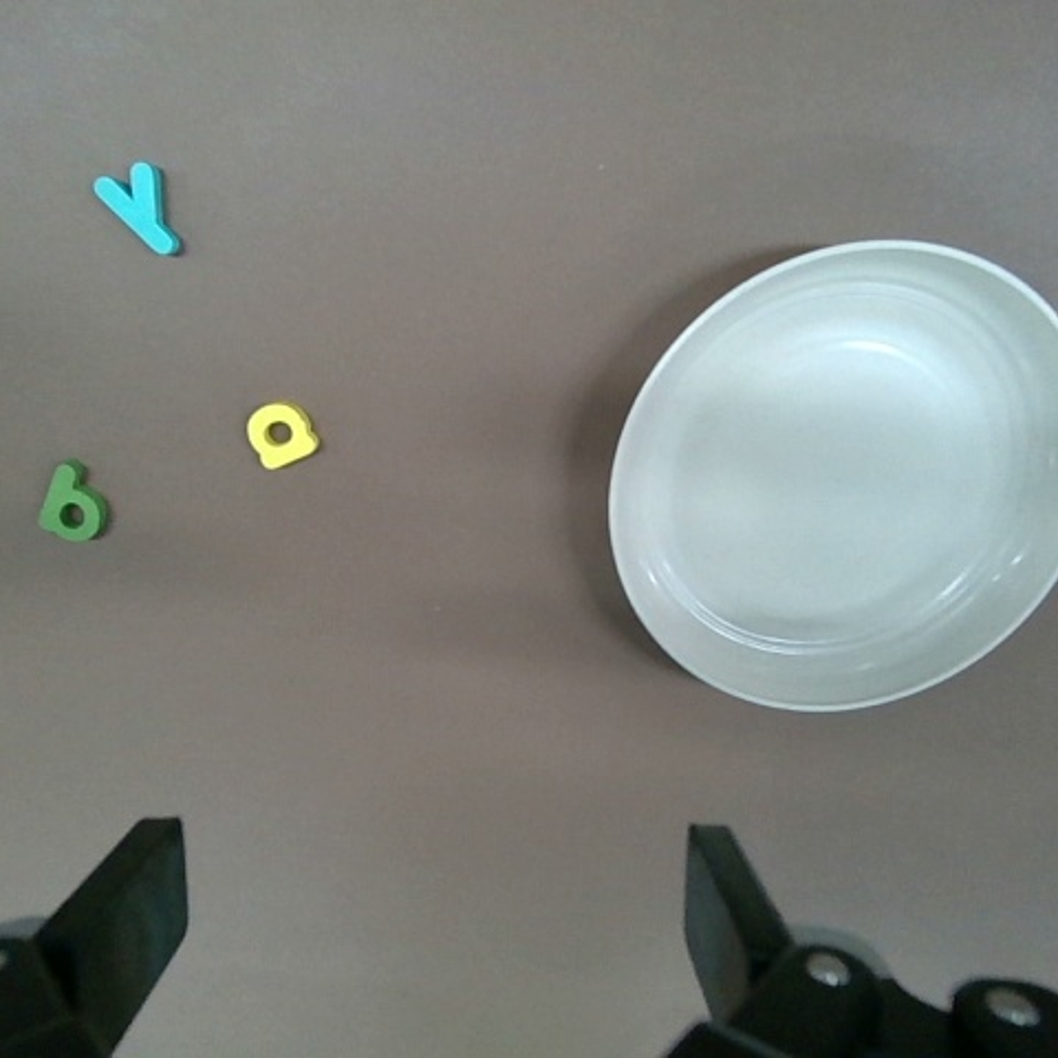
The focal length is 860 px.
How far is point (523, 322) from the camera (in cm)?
34.4
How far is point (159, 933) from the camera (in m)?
0.14
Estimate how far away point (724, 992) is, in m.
0.12
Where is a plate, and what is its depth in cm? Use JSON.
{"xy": [858, 457], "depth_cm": 36.0}
